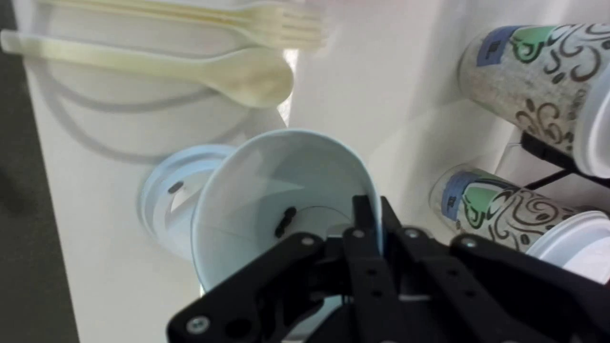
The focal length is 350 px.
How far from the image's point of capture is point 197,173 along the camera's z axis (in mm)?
219

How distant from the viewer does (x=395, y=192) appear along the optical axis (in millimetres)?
322

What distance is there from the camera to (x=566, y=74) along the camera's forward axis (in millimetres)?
200

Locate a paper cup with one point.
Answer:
(286, 166)

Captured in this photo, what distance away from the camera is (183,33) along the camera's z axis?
197mm

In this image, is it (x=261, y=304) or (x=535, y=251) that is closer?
(x=261, y=304)

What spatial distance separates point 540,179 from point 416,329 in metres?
0.383

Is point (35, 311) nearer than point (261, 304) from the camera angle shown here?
No

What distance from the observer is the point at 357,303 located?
0.085m

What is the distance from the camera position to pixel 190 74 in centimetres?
20.5

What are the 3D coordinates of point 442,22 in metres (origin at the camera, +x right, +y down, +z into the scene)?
(0.098, -0.111, 0.254)

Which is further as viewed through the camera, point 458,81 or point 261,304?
point 458,81

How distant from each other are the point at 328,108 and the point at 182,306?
0.658 feet

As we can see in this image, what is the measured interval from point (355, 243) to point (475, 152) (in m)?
0.260

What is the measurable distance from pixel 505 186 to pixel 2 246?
53.10 inches

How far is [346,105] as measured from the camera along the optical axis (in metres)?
0.258

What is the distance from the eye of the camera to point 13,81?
2.907 ft

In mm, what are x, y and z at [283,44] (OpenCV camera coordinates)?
(-15, -80, 216)
